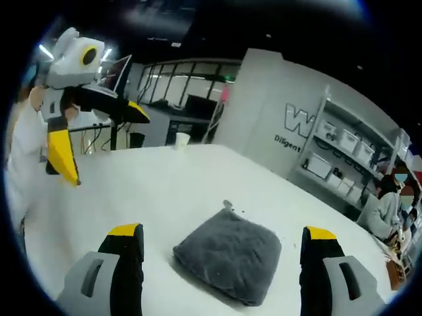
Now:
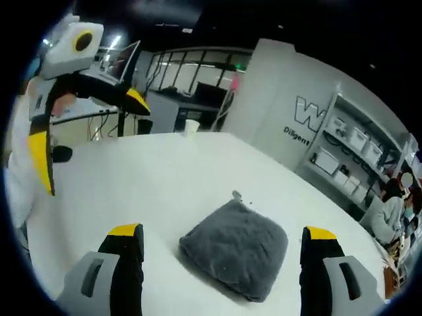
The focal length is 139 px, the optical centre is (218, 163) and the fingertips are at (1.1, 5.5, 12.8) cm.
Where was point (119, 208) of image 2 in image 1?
[115, 218]
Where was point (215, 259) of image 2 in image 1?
[208, 265]
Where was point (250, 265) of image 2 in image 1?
[244, 270]
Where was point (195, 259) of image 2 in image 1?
[189, 267]
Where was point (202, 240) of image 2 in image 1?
[195, 248]
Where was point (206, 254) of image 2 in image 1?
[199, 261]
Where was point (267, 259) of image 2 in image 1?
[260, 263]
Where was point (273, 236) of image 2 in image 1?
[266, 242]
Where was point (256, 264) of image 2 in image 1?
[249, 269]
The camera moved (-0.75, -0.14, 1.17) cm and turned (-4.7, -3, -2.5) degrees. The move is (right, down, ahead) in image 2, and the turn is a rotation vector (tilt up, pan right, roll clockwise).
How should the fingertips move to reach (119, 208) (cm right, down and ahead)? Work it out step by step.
Match in image 1: (115, 218)
Lens distortion: too large to triangulate
Depth by eye ≈ 22.9 cm
Right of the camera ≈ -21.0 cm
Down from the camera ≈ 9.4 cm
Offset = (right, down, depth) - fingertips = (-21.0, 9.4, 22.9) - (1.1, 5.5, 12.8) = (-22.1, 3.9, 10.1) cm
Between the fingers? no
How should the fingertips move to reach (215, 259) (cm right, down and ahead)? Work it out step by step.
Match in image 1: (208, 265)
Lens distortion: too large to triangulate
Depth by eye ≈ 17.9 cm
Right of the camera ≈ -0.5 cm
Down from the camera ≈ 14.7 cm
Offset = (right, down, depth) - fingertips = (-0.5, 14.7, 17.9) - (1.1, 5.5, 12.8) = (-1.6, 9.2, 5.1) cm
Between the fingers? no
